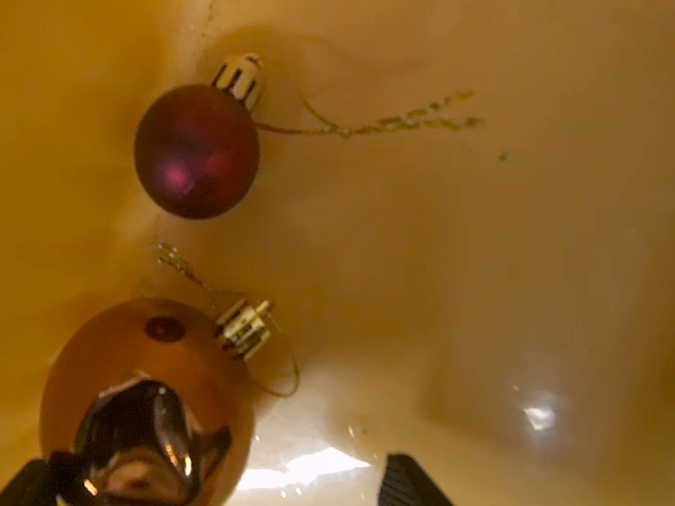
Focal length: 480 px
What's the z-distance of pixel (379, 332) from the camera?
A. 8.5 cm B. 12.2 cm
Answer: B
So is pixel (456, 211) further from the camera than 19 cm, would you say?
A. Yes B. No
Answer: B
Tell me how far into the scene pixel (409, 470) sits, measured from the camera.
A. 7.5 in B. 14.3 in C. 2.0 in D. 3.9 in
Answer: D
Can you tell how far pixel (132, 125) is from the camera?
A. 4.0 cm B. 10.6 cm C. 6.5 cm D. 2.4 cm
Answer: B
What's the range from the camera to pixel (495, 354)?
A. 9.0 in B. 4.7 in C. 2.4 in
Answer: B
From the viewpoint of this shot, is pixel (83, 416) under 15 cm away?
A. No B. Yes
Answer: B
